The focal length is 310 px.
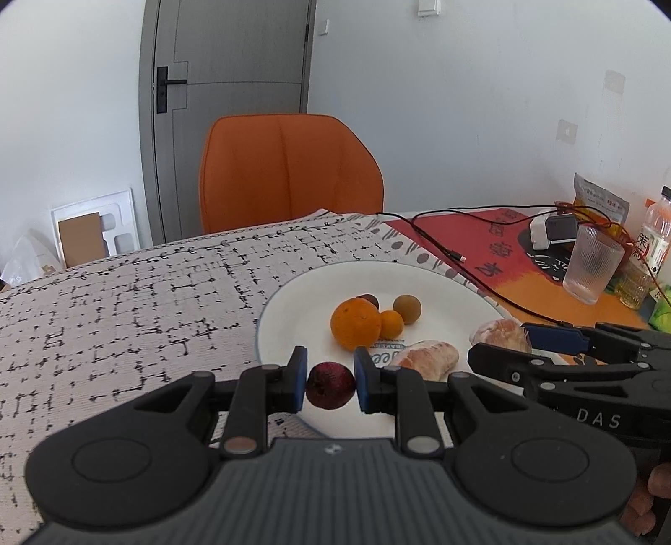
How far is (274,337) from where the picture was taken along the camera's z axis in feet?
0.709

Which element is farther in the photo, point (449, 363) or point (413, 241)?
point (413, 241)

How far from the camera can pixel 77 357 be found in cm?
20.0

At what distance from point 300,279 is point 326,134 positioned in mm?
596

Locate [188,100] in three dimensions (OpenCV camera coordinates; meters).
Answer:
(-0.686, -0.854, 1.198)

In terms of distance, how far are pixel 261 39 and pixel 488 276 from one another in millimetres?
1562

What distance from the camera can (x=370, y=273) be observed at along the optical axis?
0.302 m

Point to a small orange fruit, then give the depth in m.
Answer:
(391, 323), 0.253 m

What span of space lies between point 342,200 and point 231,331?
58.9 cm

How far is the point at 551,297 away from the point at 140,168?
1621 millimetres

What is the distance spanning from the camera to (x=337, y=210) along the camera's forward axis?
31.06 inches

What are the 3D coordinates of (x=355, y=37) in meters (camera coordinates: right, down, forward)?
(0.099, -1.056, 1.061)

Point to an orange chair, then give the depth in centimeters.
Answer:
[289, 172], 72.7 centimeters

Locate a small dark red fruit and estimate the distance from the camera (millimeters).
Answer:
(330, 385), 124 millimeters

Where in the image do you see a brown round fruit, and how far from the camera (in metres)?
[407,309], 0.274 metres

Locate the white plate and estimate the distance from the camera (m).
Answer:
(289, 302), 0.252 m

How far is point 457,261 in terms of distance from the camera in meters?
0.422

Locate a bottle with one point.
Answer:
(654,239)

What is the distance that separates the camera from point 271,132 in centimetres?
67.6

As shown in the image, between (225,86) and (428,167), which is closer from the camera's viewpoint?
(428,167)

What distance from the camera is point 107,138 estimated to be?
1068mm

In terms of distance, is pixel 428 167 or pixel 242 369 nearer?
pixel 242 369

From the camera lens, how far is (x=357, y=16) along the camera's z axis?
3.285 ft
